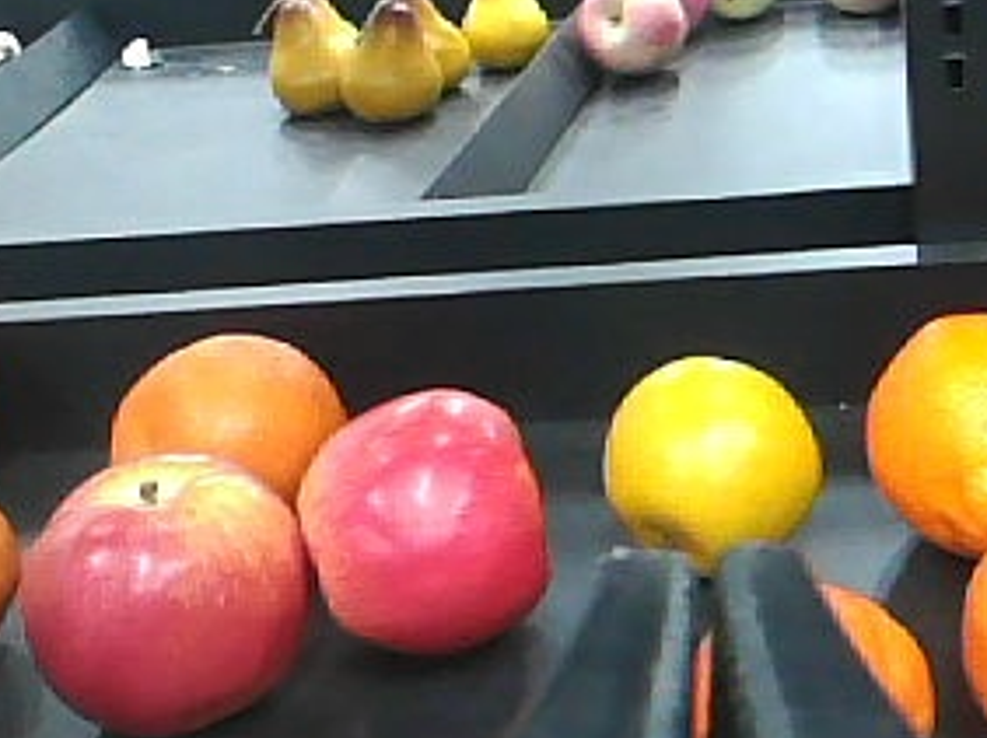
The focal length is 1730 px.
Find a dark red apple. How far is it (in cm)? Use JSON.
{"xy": [166, 578], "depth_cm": 57.0}
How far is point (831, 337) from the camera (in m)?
0.799
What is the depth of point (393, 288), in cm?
81.0
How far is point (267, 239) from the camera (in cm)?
90.9
